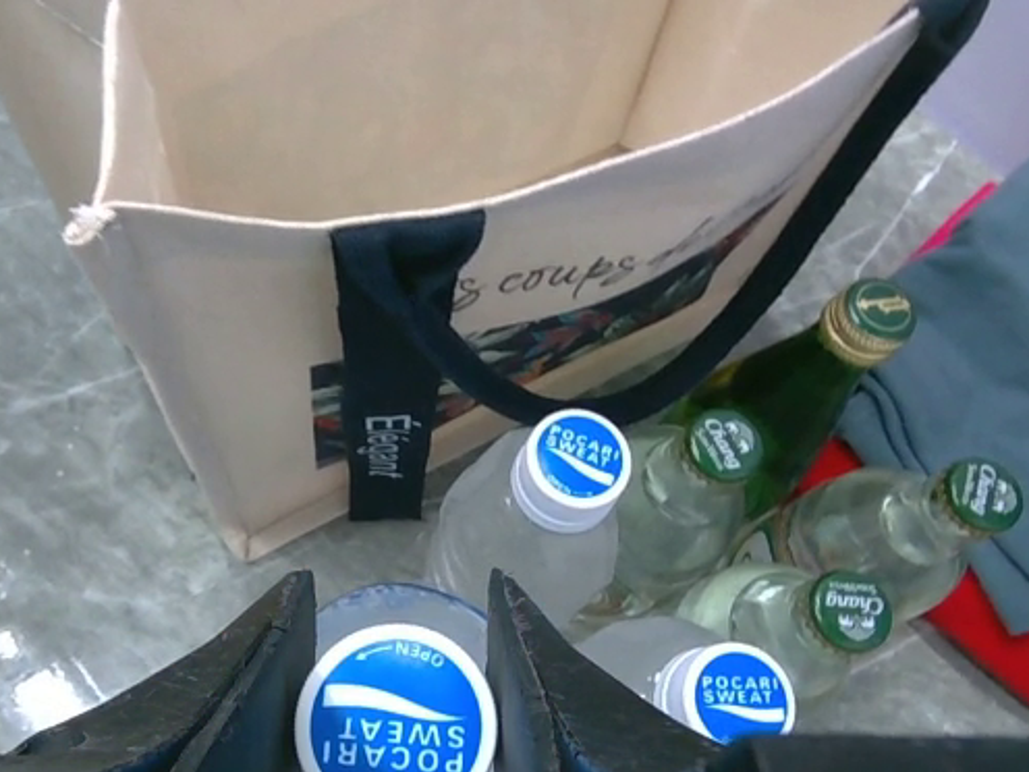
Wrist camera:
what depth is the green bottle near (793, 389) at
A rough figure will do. It's roughly 12 inches from the lens.
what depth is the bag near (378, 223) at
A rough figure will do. It's roughly 8 inches from the lens.
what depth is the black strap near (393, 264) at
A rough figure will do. It's roughly 8 inches from the lens.
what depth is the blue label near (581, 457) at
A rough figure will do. It's roughly 9 inches from the lens.
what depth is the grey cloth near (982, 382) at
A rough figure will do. It's roughly 17 inches from the lens.
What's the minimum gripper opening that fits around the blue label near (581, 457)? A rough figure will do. The blue label near (581, 457): about 1 inch.
